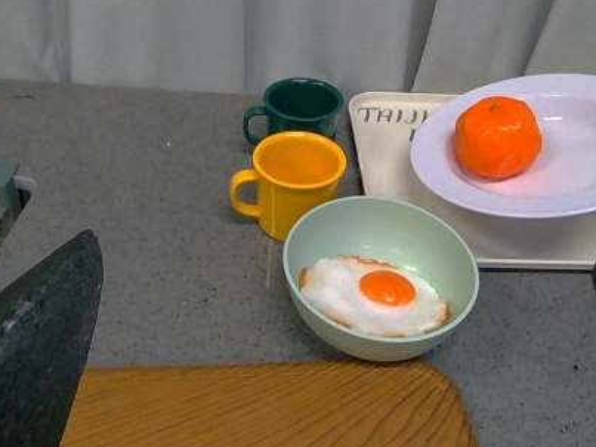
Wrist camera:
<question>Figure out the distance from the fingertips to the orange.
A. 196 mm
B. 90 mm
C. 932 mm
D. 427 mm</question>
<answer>D.</answer>
